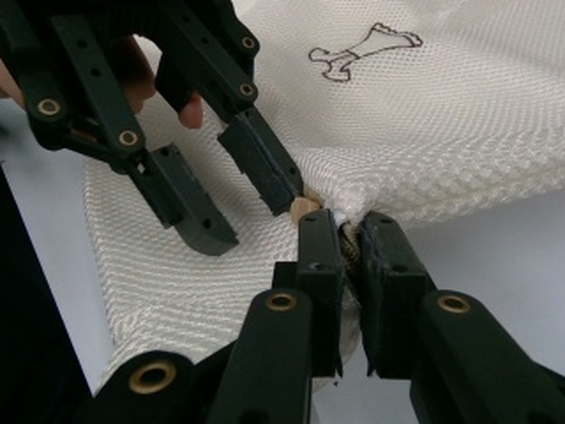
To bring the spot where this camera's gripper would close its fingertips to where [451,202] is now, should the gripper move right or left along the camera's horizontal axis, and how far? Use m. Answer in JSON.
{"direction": "right", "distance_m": 0.037}

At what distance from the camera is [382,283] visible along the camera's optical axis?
0.071 m

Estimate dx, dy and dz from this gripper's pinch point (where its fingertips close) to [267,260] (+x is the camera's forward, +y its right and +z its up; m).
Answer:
(0.023, -0.021, -0.010)

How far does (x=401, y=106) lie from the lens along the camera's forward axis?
0.206 metres

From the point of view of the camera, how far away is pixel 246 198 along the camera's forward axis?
6.99 inches

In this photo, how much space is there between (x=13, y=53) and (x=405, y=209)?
142 mm

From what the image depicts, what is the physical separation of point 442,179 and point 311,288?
60mm

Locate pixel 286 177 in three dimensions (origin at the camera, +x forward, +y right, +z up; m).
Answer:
(0.135, 0.002, 0.012)

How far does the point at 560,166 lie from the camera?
0.121 meters

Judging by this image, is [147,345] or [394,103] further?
[394,103]

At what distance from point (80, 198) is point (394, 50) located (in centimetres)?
20.9

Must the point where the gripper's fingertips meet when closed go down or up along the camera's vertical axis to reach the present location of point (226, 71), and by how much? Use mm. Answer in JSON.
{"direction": "up", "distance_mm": 66}

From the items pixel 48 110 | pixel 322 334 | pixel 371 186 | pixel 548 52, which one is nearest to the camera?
pixel 322 334

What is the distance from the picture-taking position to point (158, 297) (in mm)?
132

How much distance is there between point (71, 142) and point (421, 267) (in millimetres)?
133

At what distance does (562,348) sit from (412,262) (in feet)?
0.394

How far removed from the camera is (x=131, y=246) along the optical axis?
16.5cm

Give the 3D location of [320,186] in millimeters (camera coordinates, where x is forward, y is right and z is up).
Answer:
(117, 12, 8)

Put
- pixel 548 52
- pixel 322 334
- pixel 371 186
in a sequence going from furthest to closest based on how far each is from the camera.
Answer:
pixel 548 52 → pixel 371 186 → pixel 322 334

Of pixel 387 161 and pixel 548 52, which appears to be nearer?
pixel 387 161

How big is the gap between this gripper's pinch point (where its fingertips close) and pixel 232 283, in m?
0.042

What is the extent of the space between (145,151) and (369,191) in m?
0.087

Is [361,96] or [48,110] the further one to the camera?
[361,96]

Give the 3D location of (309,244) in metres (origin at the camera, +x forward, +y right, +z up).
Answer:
(0.082, 0.006, -0.007)

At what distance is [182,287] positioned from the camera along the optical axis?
0.446ft

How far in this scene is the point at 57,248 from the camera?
214 mm

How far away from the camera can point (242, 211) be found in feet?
0.564
